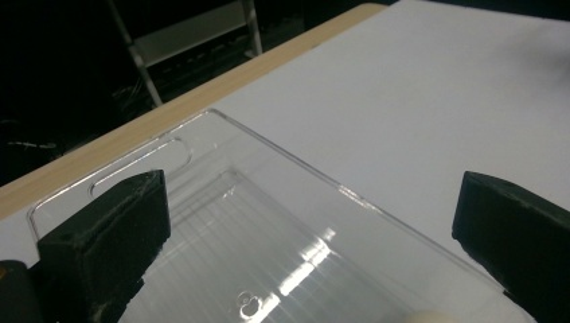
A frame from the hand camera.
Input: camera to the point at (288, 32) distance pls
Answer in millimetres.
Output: 2191mm
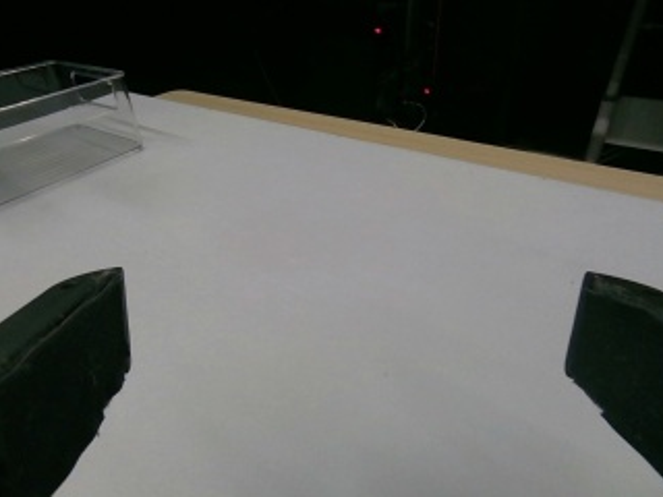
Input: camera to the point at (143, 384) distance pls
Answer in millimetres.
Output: 216mm
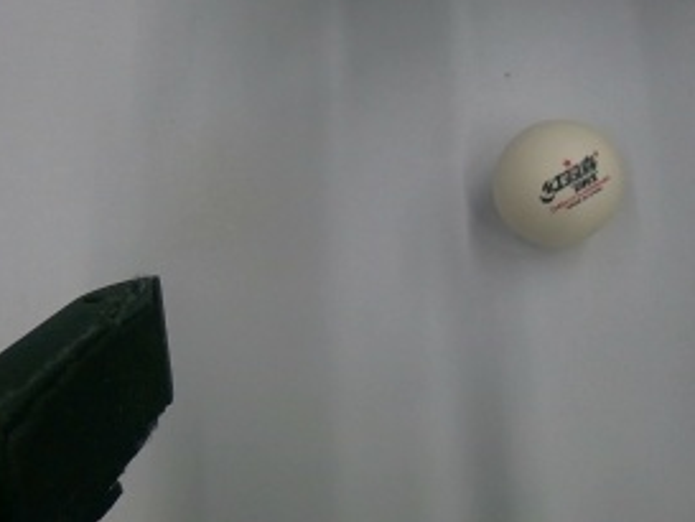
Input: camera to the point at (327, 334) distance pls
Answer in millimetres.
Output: 201mm
